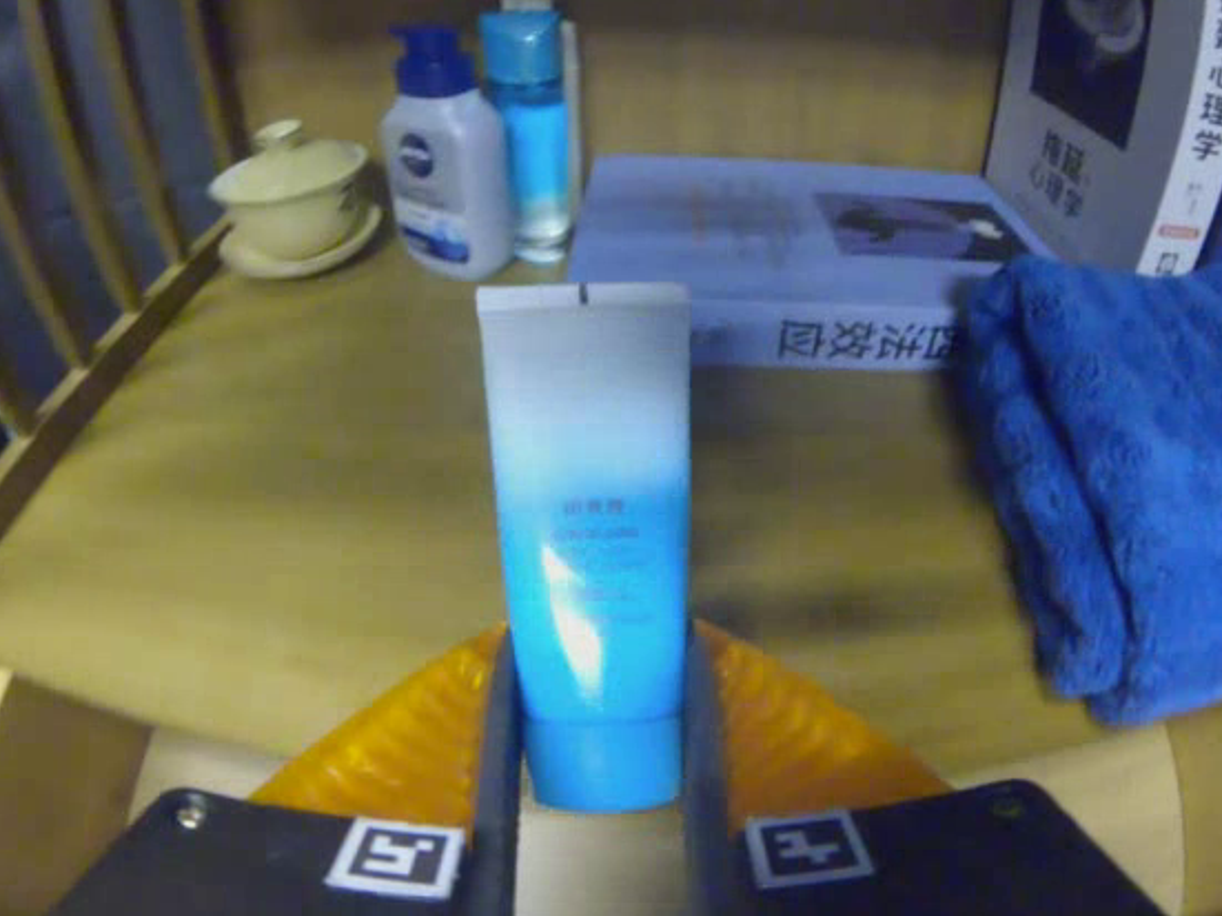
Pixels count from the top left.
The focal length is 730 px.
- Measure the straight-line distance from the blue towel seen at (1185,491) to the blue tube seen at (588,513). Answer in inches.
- Straight line: 6.4 in.
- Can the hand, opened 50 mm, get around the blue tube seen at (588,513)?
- Yes.
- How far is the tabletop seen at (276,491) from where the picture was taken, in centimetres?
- Somewhere near 23.6 cm.
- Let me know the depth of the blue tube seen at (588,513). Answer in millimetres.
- Approximately 118 mm.
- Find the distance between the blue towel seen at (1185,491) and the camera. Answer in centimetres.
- Its depth is about 14.6 cm.
